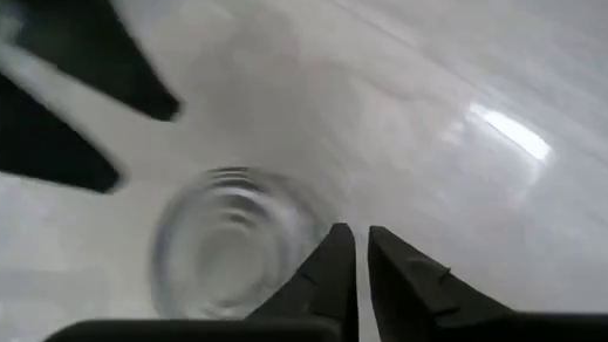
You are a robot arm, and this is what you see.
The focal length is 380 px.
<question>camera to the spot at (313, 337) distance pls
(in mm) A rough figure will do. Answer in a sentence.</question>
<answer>The spot at (313, 337) sits about 36 mm away.</answer>
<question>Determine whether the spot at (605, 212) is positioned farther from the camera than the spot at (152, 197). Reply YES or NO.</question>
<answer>NO</answer>
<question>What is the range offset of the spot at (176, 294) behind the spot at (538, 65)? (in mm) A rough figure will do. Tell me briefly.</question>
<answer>Something like 56 mm.</answer>
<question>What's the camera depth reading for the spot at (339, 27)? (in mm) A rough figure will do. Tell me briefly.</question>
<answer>Roughly 196 mm from the viewpoint.</answer>
